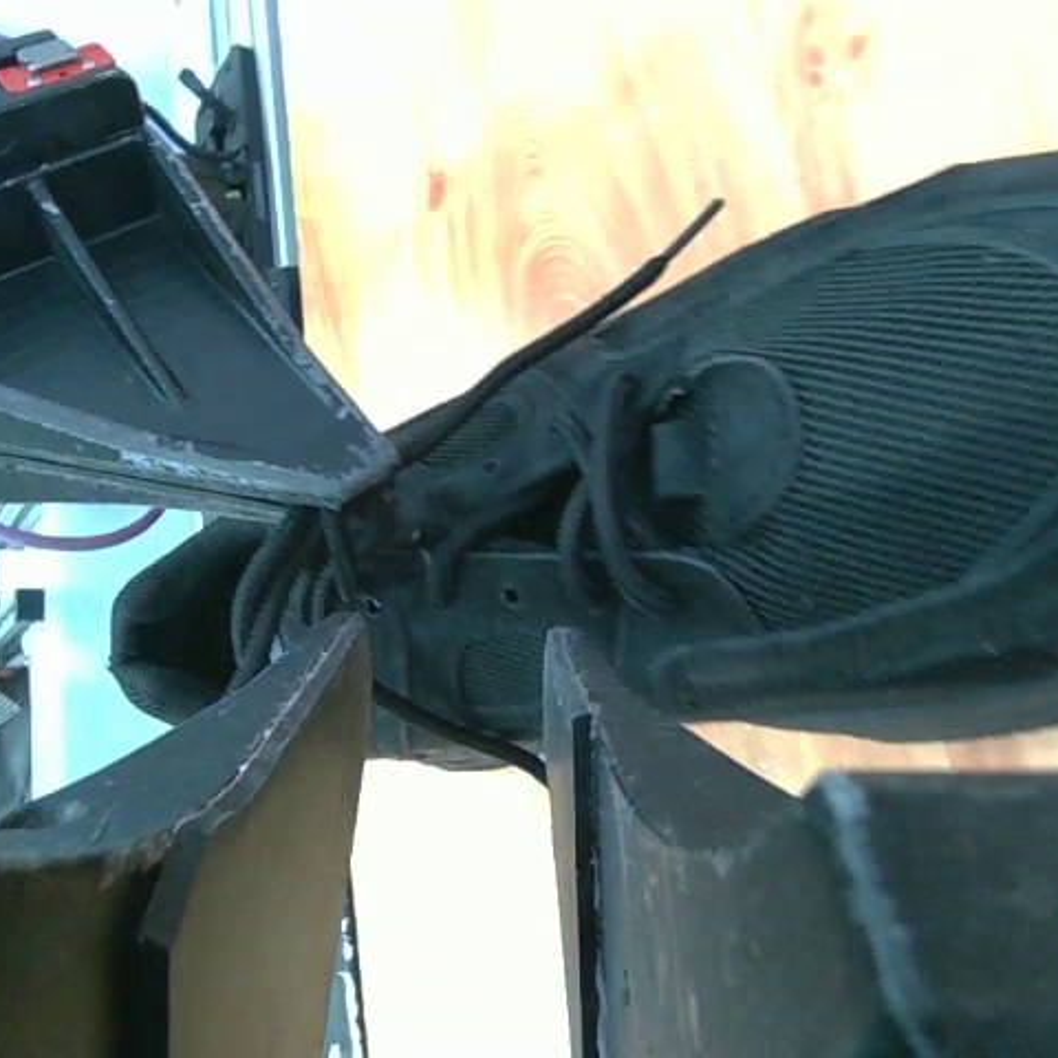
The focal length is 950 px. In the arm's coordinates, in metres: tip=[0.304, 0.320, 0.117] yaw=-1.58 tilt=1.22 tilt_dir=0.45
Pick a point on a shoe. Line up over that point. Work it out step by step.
Shoe: at (951, 474)
Going straight down, the gripper lands at: (823, 638)
Offset right in the picture: about 0.062 m
Offset up in the picture: about 0.021 m
Picture right, in the arm's axes = (cos(yaw), sin(yaw)) = (cos(-1.58), sin(-1.58)) = (-0.009, -1.000)
Picture up, in the arm's axes = (-sin(yaw), cos(yaw)) = (1.000, -0.009)
Move = offset right * picture right + offset up * picture up = 0.062 * (-0.009, -1.000) + 0.021 * (1.000, -0.009) = (0.020, -0.062) m
New position = tip + move = (0.304, 0.320) + (0.020, -0.062) = (0.324, 0.258) m
Length of the move = sqrt(0.020^2 + (-0.062)^2) = 0.065 m
Lined up before moving (within 0.02 m)? 0.065 >= 0.02, so no
